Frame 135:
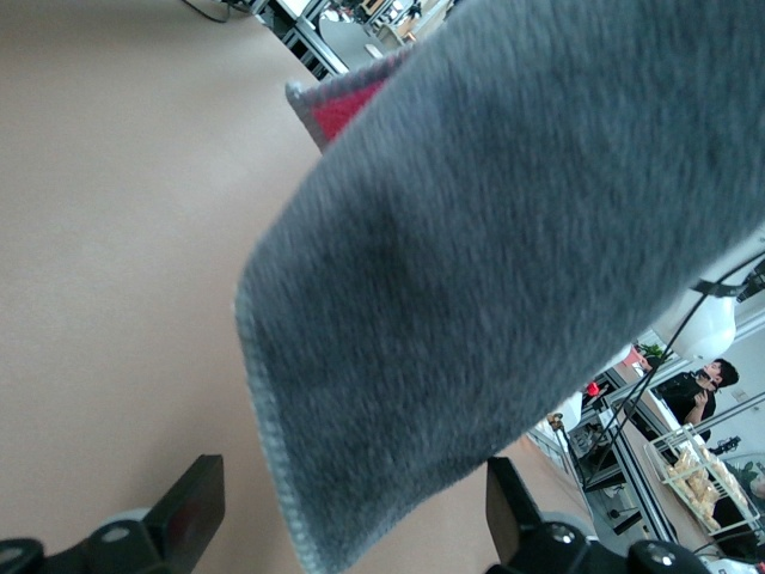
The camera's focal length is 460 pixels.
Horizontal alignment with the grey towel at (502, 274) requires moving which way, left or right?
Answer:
right
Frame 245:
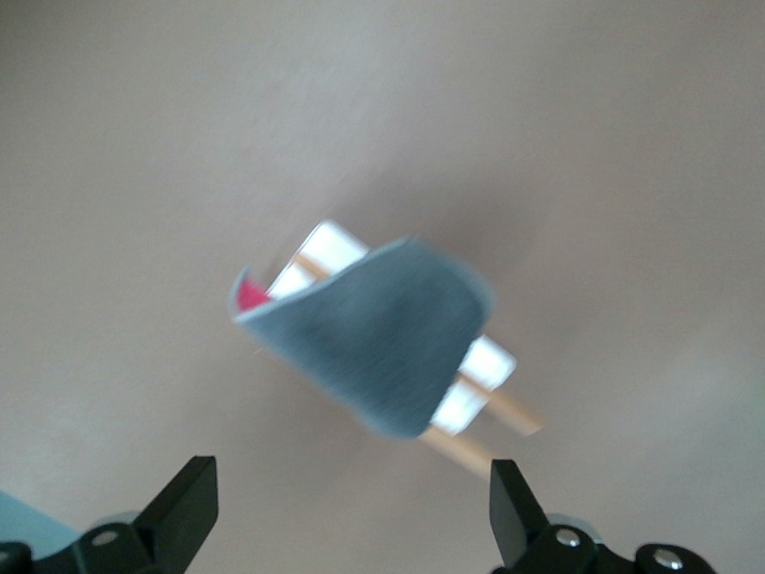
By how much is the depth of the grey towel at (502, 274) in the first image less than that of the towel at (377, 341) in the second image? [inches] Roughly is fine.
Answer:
7
